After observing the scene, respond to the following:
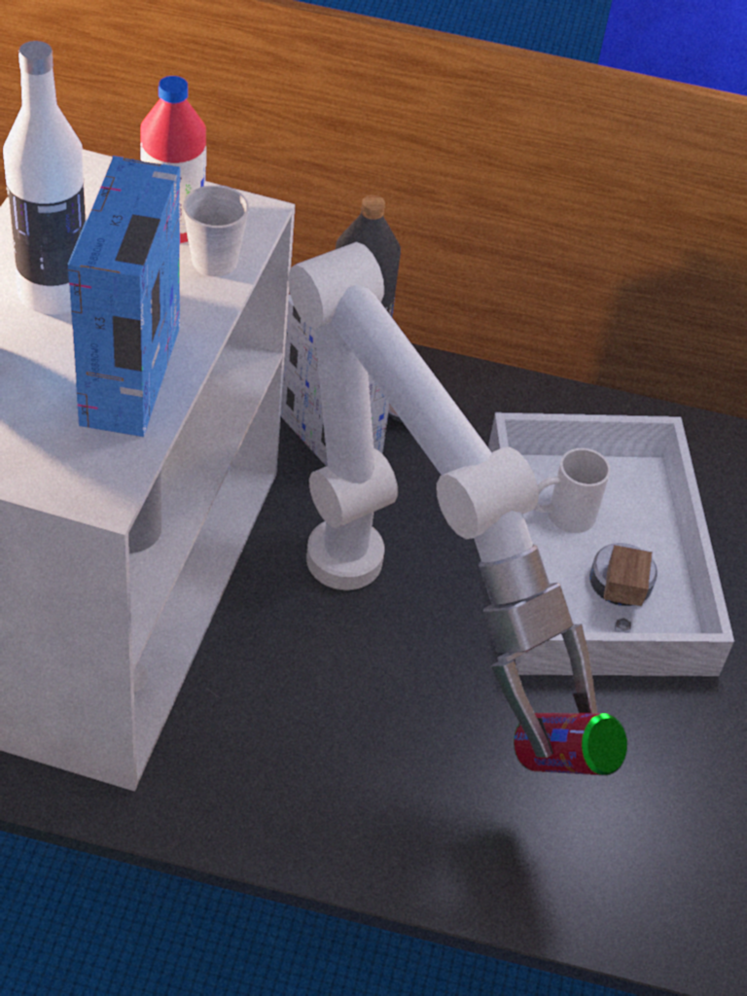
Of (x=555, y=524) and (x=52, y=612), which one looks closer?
(x=52, y=612)

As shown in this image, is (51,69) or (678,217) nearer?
(51,69)

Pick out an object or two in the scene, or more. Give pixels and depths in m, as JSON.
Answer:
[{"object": "block", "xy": [627, 575], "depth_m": 2.091}, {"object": "cup", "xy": [215, 228], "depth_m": 1.742}]

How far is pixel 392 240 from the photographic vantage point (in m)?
2.200

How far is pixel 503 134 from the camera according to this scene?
239.2cm

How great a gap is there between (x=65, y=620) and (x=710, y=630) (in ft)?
2.783

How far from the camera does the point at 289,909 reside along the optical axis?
2.681 metres

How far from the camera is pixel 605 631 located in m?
2.126

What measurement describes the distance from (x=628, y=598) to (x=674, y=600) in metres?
0.094

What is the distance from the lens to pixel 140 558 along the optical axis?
1.837 metres

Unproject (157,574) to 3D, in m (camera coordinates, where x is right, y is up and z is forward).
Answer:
(-0.239, -0.084, 1.825)

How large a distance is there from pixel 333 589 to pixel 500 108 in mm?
749

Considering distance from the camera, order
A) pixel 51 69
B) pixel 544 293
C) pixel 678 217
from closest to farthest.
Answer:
pixel 51 69, pixel 678 217, pixel 544 293

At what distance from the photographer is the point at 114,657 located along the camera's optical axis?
1722mm

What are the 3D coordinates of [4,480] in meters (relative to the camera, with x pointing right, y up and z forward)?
(-0.356, 0.017, 1.593)

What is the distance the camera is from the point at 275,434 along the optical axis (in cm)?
218.2

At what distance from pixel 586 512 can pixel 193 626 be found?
544 millimetres

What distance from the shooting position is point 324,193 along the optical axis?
2.546 meters
